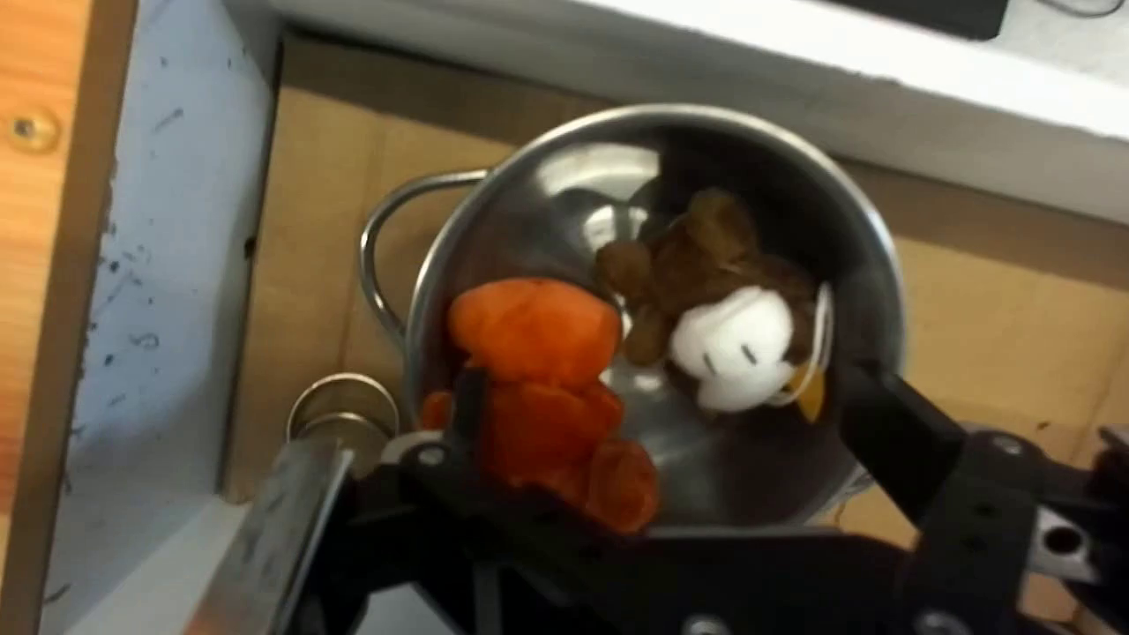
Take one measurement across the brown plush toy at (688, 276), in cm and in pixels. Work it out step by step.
Physical size ≈ 5.9 cm
Endpoints: (599, 276), (811, 276)
Apparent size = 811 - 599 = 212 px
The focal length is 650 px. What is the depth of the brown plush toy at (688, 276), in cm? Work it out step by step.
Depth = focal length × physical size / apparent size = 650 × 5.9 / 212 = 18.1 cm
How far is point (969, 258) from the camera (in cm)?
21.7
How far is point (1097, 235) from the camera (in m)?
0.217
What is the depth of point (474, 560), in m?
0.097
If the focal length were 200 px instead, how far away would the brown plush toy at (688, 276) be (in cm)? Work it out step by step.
Depth = focal length × physical size / apparent size = 200 × 5.9 / 212 = 5.6 cm
